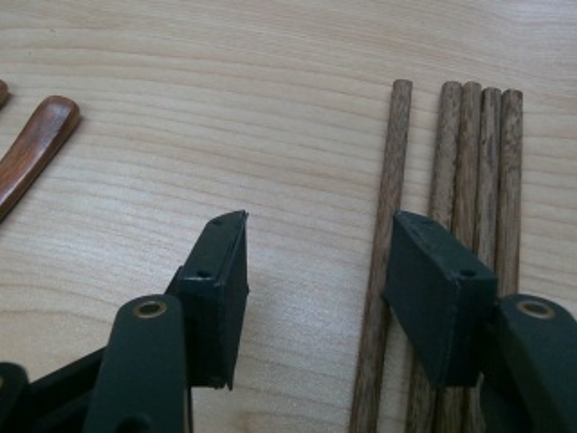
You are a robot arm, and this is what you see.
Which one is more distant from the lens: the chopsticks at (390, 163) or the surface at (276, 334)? That would be the chopsticks at (390, 163).
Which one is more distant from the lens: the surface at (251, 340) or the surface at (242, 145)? That would be the surface at (242, 145).
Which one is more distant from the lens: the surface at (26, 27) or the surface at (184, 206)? That would be the surface at (26, 27).
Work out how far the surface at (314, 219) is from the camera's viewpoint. Maybe 12.9 cm.
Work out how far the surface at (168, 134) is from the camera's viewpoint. Somewhere near 14.7 cm.
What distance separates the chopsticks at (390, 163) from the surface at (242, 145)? It comes to 5.3 cm.
